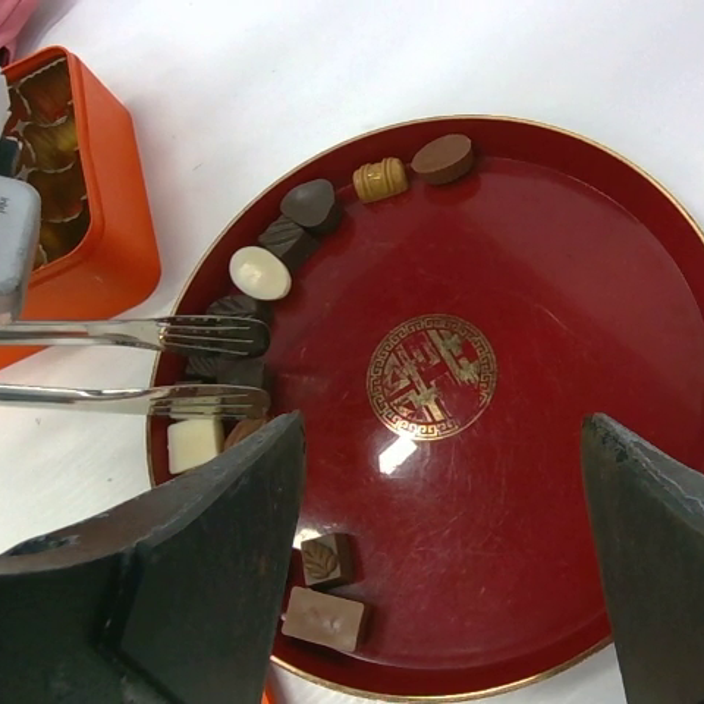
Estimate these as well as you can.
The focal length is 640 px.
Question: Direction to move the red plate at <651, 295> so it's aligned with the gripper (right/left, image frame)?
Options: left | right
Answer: left

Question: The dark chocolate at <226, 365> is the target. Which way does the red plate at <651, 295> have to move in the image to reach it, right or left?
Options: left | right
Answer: left

